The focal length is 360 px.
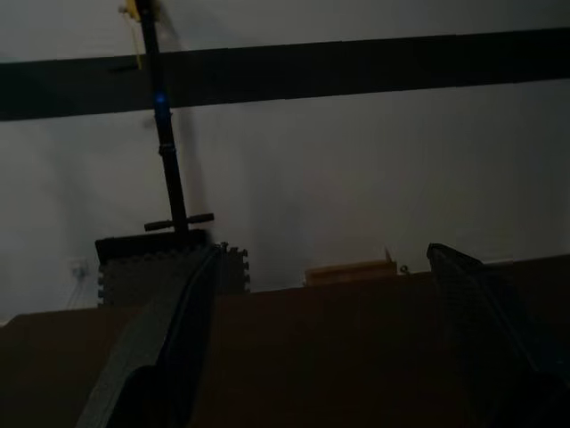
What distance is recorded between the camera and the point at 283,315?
556mm

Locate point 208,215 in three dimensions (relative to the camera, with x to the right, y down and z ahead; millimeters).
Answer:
(-258, 25, 1209)

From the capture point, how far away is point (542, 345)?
68 mm

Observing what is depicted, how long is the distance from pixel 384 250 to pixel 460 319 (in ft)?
4.673

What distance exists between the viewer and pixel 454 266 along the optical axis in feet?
0.324

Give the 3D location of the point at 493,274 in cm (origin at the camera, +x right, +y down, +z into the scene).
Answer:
(5.2, 1.6, 8.9)

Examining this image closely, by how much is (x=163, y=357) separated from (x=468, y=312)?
71 mm

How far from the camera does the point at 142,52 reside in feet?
3.972

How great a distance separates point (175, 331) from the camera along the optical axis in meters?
0.075

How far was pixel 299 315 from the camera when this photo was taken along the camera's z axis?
1.809ft

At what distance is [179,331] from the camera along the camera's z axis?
0.076 meters

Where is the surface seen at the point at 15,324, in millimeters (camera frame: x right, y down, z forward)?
(-445, 192, 589)

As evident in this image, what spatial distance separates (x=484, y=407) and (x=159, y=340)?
7.3 cm

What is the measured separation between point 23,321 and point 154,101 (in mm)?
750

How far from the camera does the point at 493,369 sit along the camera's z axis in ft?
0.252

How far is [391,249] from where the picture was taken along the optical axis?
1.466 m
